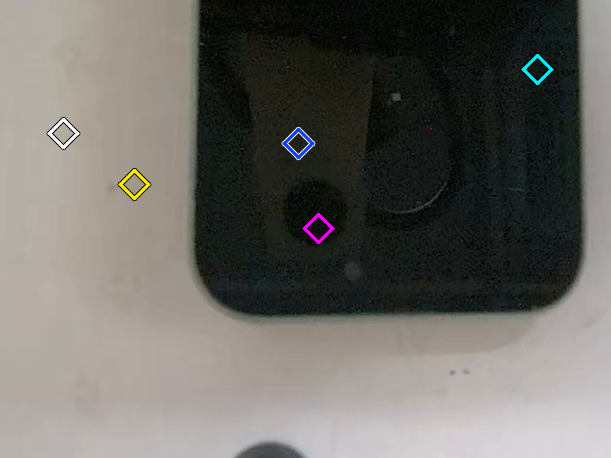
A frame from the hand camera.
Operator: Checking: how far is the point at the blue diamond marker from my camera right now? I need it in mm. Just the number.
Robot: 108
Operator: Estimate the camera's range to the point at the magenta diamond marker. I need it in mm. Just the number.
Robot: 108
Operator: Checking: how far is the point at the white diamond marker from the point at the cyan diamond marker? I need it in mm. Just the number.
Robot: 89
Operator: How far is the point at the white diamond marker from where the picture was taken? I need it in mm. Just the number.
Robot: 117
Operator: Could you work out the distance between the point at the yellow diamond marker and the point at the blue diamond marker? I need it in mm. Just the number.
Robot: 32
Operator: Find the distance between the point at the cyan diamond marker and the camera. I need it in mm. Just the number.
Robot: 107
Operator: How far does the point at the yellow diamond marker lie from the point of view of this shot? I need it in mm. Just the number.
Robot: 117
